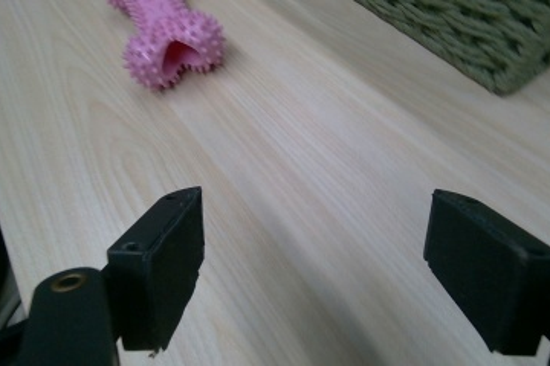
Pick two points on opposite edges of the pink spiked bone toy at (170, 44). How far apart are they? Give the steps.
Physical size ≈ 5.0 cm
Edges: (129, 44), (222, 44)
Apparent size = 222 - 129 = 93 px
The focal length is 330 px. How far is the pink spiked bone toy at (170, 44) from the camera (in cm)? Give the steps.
Depth = focal length × physical size / apparent size = 330 × 5.0 / 93 = 17.7 cm
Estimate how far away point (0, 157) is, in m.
0.191
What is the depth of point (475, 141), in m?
0.158
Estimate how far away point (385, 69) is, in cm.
18.6
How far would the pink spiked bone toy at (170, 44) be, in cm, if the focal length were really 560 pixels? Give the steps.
Depth = focal length × physical size / apparent size = 560 × 5.0 / 93 = 30.1 cm
